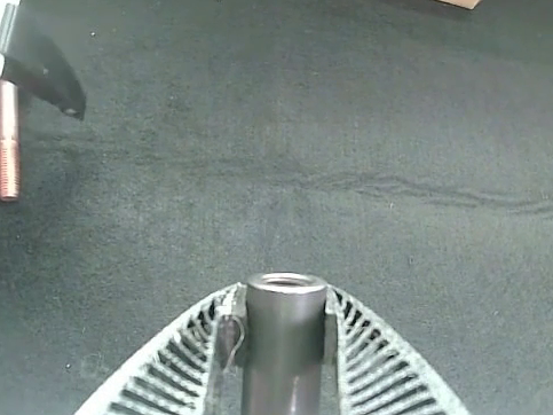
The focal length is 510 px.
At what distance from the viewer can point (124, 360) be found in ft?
0.819

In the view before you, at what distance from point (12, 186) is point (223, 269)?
11.2 cm

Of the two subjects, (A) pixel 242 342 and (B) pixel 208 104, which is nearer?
(A) pixel 242 342

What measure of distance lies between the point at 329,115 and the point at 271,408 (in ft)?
0.841

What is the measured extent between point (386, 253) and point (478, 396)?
99mm

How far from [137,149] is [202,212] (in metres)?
0.051

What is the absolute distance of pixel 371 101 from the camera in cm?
36.7

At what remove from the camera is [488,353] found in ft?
1.009

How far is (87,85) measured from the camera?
307 millimetres

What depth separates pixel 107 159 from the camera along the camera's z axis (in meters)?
0.291

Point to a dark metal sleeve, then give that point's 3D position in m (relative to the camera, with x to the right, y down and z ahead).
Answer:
(283, 358), at (0.002, 0.036, 0.121)

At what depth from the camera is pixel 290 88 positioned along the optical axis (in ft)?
1.148

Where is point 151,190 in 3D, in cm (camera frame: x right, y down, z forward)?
(-6.8, -0.9, 29.0)

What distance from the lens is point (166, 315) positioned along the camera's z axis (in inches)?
10.39

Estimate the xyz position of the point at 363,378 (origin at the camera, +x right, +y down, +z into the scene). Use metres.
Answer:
(0.017, 0.033, 0.097)

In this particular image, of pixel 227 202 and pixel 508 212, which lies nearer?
pixel 227 202

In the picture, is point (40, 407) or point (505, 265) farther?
point (505, 265)

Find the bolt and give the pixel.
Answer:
[8, 136]

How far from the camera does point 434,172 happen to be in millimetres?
357
